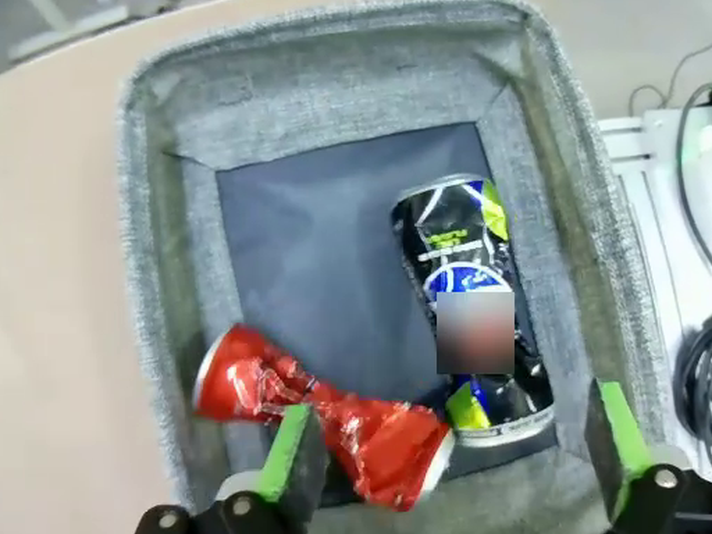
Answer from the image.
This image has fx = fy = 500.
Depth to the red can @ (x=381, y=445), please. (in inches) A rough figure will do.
9
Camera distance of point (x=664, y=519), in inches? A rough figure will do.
3
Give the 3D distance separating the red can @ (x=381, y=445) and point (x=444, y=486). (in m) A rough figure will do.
0.07
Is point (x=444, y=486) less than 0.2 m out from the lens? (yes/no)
no
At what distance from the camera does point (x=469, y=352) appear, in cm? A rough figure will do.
23
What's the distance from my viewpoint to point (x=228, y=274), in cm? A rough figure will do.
28
